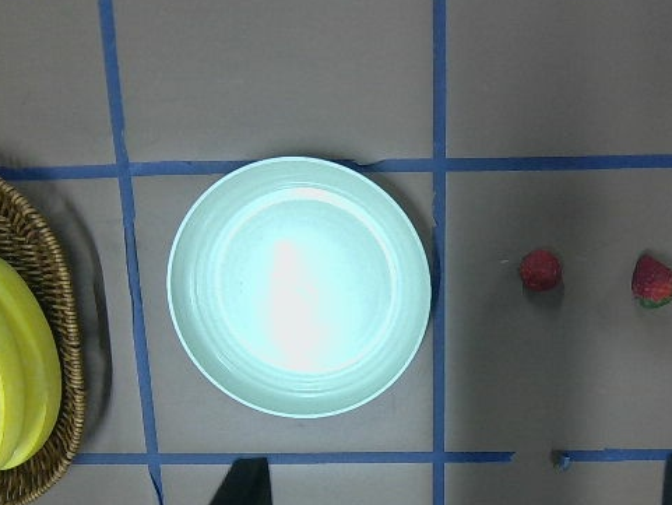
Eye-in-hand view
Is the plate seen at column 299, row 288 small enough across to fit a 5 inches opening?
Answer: No
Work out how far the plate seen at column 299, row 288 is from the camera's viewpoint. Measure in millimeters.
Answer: 501
